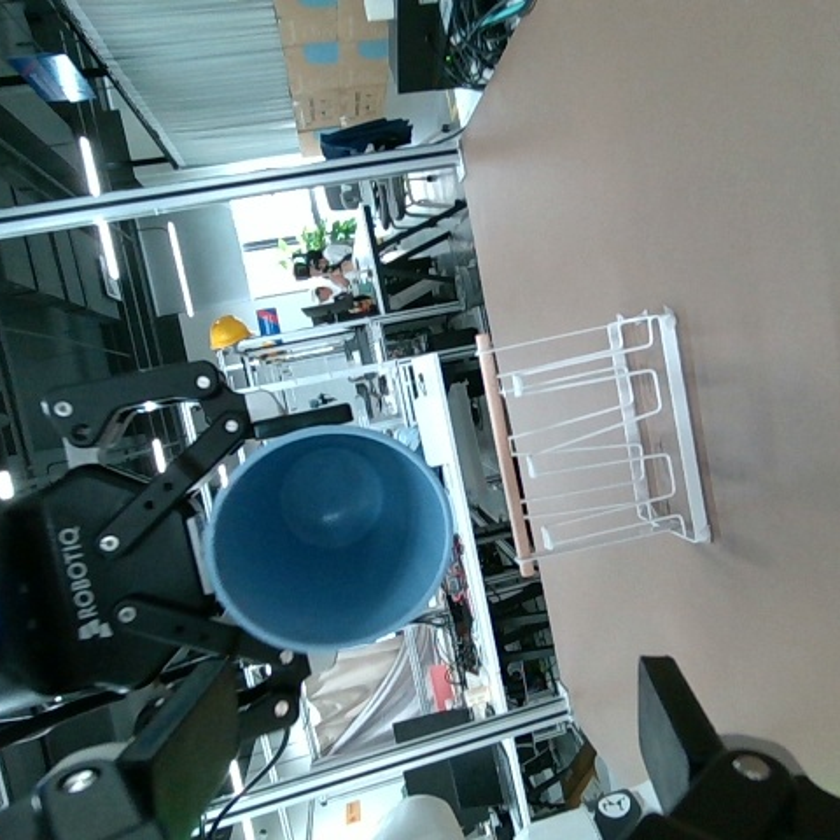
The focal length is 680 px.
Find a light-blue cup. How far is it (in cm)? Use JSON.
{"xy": [331, 525], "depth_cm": 25.1}
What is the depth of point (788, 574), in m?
0.554
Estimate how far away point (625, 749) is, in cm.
111.6
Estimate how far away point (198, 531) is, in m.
0.258
